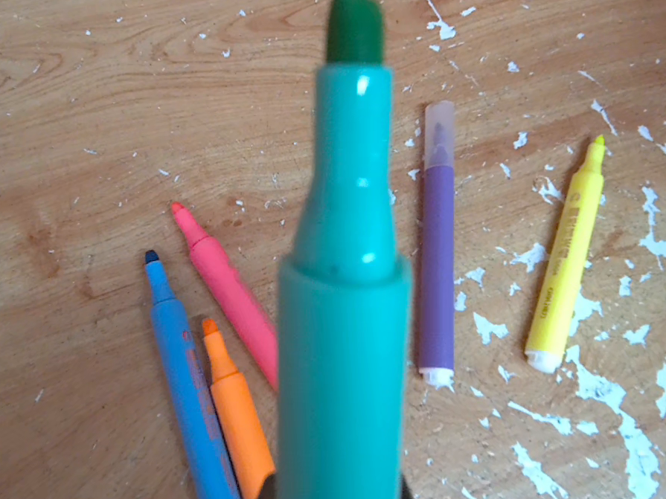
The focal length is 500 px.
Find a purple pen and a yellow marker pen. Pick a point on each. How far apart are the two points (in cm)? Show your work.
Purple pen: at (437, 244), depth ≈ 24.1 cm
Yellow marker pen: at (545, 343), depth ≈ 22.6 cm
Gap across the image ≈ 6.1 cm
Depth gap = 24.1 - 22.6 = 1.5 cm
Straight-line distance = sqrt(gap across the image^2 + depth gap^2) = sqrt(6.1^2 + 1.5^2) = 6.3 cm
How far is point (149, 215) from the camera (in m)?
0.249
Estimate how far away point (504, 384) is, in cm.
23.2
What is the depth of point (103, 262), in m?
0.239
